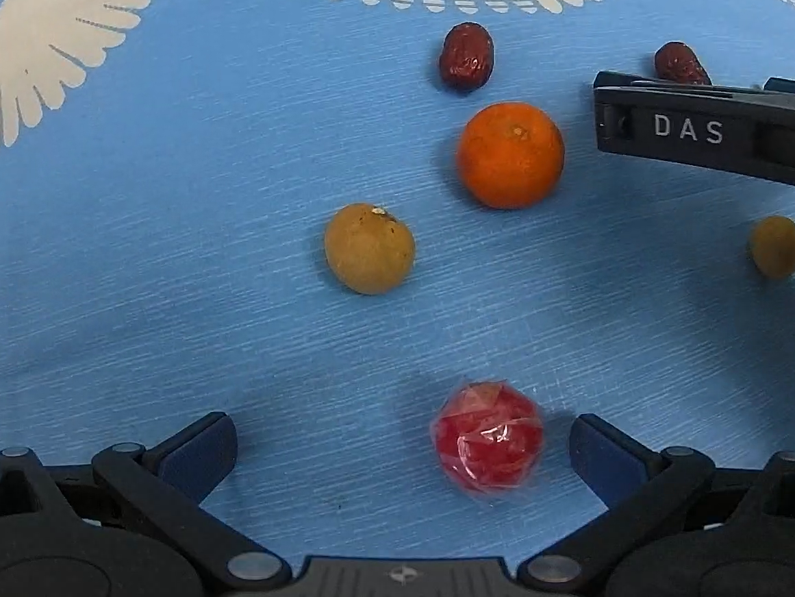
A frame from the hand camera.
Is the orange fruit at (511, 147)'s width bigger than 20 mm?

Yep

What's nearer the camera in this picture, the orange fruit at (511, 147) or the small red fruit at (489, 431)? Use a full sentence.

Between the orange fruit at (511, 147) and the small red fruit at (489, 431), the lens is nearest to the small red fruit.

